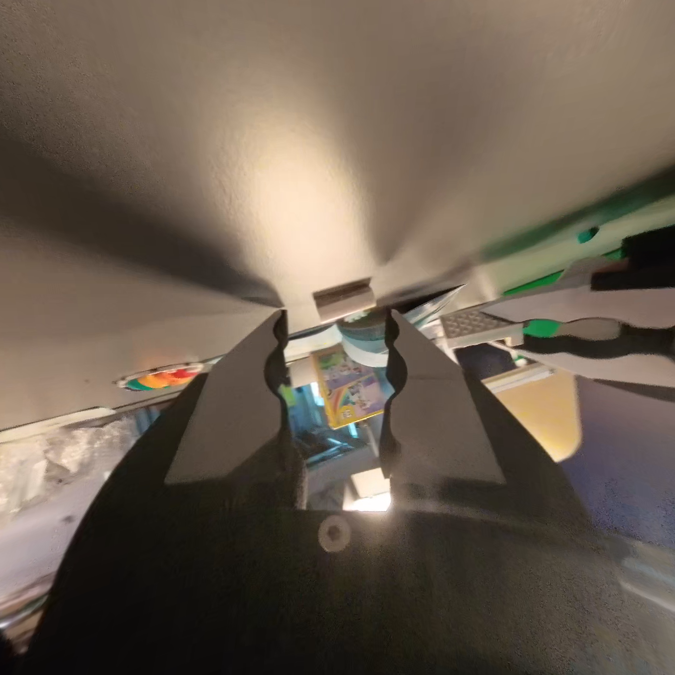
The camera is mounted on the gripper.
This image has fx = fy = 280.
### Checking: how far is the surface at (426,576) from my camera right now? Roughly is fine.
5 centimetres

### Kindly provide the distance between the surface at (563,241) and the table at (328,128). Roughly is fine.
21 centimetres

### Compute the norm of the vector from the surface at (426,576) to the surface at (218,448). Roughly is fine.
5 centimetres

